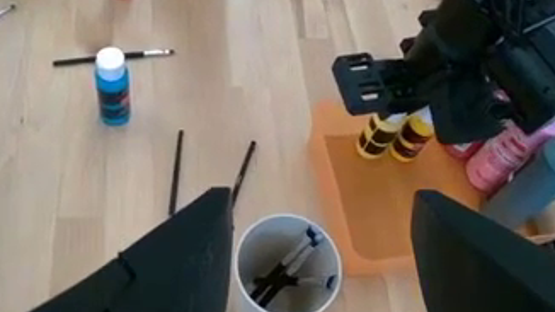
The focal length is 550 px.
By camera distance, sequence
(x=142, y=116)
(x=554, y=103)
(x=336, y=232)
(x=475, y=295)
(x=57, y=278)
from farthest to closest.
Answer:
(x=142, y=116) → (x=336, y=232) → (x=57, y=278) → (x=554, y=103) → (x=475, y=295)

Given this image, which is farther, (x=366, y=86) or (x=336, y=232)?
(x=336, y=232)

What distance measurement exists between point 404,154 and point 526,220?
151mm

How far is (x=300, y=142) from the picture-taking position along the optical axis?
2.132 feet

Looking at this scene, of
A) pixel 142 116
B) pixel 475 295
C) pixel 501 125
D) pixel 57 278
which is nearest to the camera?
pixel 475 295

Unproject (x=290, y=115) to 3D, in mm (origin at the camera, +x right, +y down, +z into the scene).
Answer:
(16, -50, 665)

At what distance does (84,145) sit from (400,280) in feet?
1.198

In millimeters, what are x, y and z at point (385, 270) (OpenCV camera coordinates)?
(110, 115, 570)

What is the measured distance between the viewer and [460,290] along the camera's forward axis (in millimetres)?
86

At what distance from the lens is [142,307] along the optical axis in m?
0.063

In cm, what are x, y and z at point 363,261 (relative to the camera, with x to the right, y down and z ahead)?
(8.1, 9.9, 53.1)

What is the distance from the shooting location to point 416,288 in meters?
0.588

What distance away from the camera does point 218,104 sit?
0.653 m

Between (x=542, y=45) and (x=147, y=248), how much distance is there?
38.1cm

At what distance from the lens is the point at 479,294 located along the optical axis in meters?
0.080

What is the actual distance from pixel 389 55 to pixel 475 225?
0.684m

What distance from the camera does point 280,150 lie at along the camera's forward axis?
2.091ft

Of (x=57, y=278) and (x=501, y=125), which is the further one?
(x=57, y=278)

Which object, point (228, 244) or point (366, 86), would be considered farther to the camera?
point (366, 86)

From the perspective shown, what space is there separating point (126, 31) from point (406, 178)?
38.4 centimetres

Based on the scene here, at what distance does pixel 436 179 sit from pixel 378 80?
217mm

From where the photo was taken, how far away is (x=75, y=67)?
0.639m

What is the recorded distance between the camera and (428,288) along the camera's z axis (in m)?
0.099
